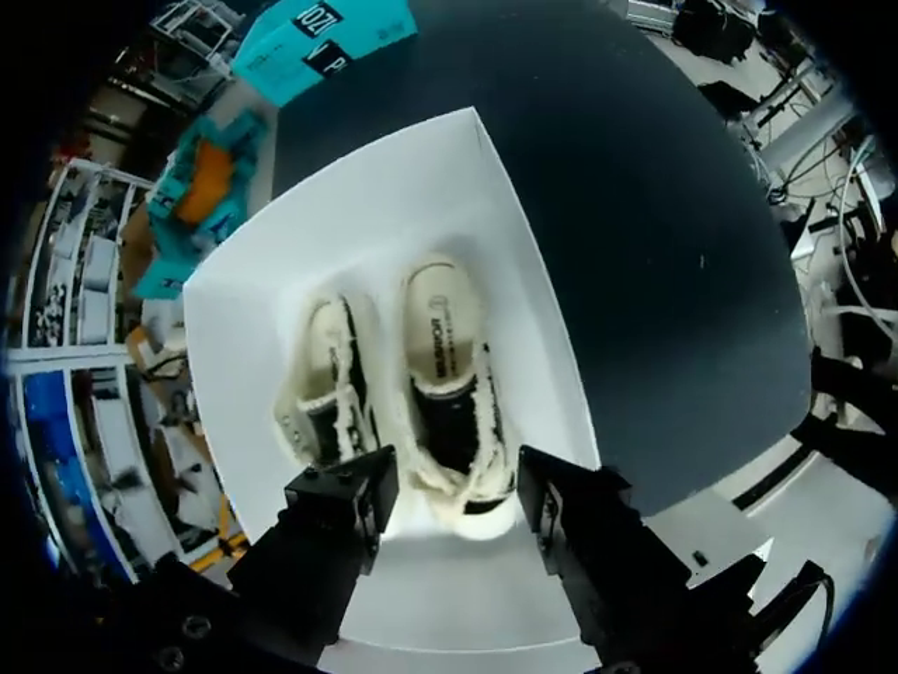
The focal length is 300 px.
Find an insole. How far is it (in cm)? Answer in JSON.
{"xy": [441, 298], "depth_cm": 25.1}
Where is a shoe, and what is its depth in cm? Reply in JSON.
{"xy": [463, 464], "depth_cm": 21.5}
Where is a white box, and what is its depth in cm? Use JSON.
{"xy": [428, 188], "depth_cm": 22.3}
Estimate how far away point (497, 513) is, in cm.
22.1
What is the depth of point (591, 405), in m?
0.261
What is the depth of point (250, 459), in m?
0.215
